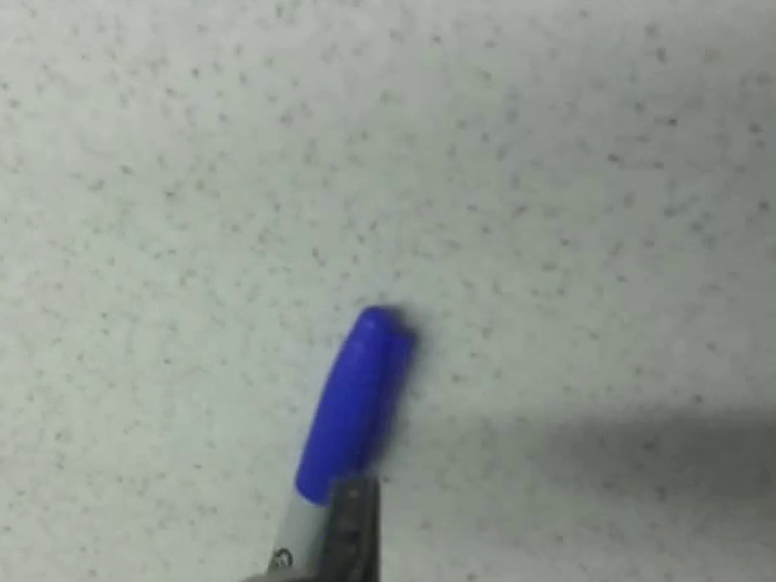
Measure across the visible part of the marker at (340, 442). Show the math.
Physical span ≈ 1.7 cm
Endpoints: (309, 432), (376, 454)
Apparent span = sqrt((376 - 309)^2 + (454 - 432)^2) = 71 px
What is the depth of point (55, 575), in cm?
25.8
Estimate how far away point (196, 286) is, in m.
0.20
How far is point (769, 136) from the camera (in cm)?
17.1
